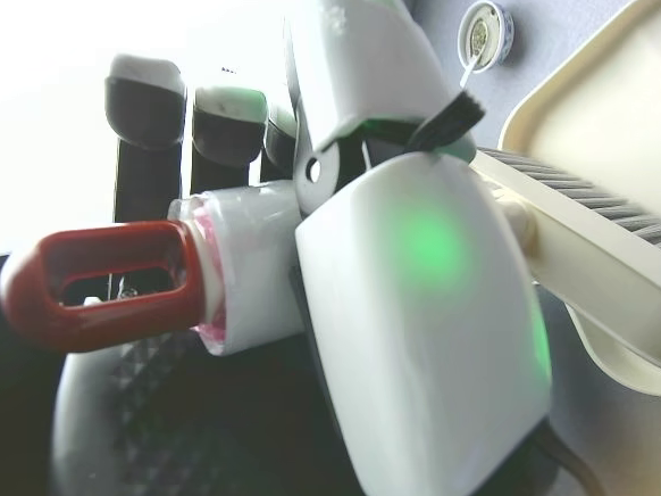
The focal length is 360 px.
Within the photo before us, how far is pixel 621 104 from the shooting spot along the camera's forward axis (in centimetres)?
18.3

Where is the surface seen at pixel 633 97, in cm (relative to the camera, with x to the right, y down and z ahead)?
(15.3, -7.7, 17.7)

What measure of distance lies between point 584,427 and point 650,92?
223 mm

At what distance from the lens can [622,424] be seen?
218 millimetres

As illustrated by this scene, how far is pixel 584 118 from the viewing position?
20.6 cm

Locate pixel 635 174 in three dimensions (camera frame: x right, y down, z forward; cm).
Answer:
(16.2, -3.9, 18.6)

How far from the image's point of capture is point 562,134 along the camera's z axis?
22.2 cm

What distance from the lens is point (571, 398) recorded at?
24.9cm

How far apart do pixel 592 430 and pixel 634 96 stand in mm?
220

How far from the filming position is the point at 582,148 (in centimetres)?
21.2

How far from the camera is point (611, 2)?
6.90 inches

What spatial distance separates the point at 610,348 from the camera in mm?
211

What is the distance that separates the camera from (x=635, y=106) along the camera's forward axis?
177 mm

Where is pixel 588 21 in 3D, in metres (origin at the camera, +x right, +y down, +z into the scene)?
(0.137, -0.120, 0.187)
